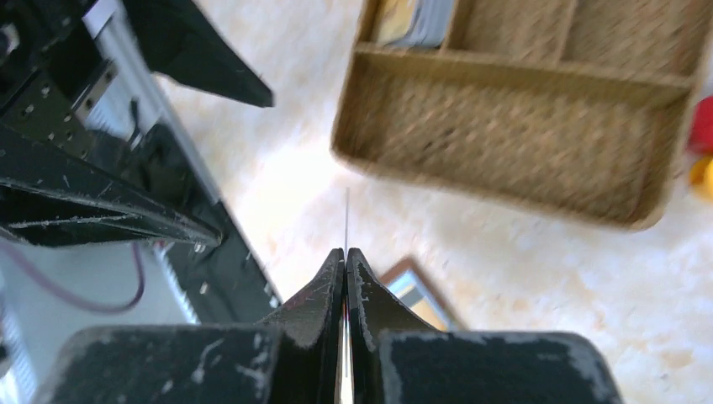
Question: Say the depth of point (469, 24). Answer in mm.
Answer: Approx. 341 mm.

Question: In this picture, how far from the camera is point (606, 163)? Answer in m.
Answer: Approx. 0.296 m.

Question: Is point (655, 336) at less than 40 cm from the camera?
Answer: Yes.

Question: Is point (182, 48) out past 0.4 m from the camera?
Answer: No.

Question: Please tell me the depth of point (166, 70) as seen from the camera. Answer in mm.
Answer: Approx. 205 mm.

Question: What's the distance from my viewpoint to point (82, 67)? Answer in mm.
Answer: Approx. 185 mm.

